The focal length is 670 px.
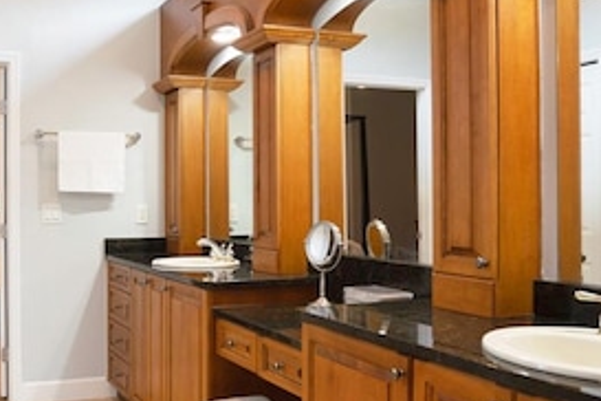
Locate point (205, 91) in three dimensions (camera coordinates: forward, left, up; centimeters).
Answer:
(409, 60, 67)

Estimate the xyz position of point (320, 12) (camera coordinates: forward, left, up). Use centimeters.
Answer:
(308, -7, 85)

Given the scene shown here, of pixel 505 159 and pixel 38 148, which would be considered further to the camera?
pixel 38 148

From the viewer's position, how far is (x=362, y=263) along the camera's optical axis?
283cm

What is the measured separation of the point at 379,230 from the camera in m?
2.92

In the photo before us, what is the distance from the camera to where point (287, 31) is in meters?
3.03

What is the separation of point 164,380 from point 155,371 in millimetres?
131

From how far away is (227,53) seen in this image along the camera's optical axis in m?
3.80

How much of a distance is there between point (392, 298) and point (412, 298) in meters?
0.08

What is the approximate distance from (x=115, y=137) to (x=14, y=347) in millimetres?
1437

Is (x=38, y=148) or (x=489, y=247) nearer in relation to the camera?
(x=489, y=247)

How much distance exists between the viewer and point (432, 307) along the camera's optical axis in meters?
2.18

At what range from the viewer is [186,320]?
2.91m

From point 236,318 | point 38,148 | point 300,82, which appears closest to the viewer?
point 236,318

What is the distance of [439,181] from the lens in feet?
7.10

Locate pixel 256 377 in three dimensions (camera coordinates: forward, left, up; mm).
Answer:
(2816, 198, -741)

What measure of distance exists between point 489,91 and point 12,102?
301cm

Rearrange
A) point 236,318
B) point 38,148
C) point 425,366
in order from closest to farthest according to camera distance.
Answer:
point 425,366 < point 236,318 < point 38,148

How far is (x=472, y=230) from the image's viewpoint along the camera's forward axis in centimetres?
205

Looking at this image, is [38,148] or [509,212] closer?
[509,212]

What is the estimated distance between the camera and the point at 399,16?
281 centimetres

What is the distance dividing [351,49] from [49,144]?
204cm

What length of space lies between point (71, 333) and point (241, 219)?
1.34m
